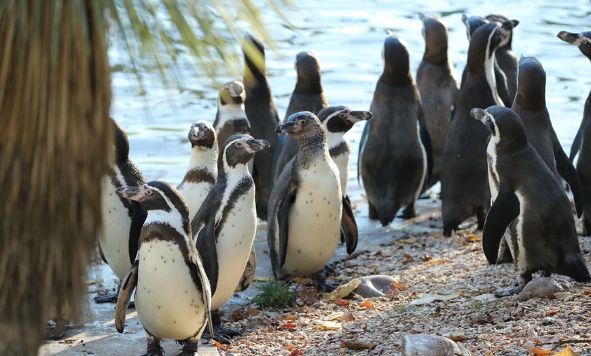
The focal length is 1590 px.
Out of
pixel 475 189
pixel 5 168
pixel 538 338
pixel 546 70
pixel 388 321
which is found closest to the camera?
pixel 5 168

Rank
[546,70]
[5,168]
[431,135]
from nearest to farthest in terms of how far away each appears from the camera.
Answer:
[5,168] < [431,135] < [546,70]

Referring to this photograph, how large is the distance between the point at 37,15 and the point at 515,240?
6221 millimetres

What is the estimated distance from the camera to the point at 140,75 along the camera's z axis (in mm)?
3990

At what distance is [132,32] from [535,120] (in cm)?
803

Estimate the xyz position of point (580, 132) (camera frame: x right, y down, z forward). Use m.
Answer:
(2.29, -0.37, 12.76)

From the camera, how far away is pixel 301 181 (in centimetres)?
1105

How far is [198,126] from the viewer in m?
11.1

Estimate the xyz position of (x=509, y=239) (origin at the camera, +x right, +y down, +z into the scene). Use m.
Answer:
(1.34, 0.38, 9.92)

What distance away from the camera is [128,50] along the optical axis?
4.00 meters

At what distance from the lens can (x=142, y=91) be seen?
3.94 meters

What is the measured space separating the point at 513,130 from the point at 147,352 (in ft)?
9.39

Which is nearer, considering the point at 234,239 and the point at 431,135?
the point at 234,239

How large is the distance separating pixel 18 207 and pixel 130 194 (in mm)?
4488

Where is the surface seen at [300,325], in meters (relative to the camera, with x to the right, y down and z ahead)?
(0.03, 0.90, 9.72)

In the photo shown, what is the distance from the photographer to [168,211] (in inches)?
329

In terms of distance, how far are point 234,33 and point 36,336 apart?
3.68 feet

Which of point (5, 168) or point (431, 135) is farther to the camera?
point (431, 135)

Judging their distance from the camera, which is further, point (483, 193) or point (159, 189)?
point (483, 193)

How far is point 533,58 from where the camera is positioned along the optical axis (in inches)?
493

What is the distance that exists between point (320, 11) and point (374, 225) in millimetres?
28050

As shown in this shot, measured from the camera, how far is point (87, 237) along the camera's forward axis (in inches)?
169

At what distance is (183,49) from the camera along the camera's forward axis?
407 centimetres
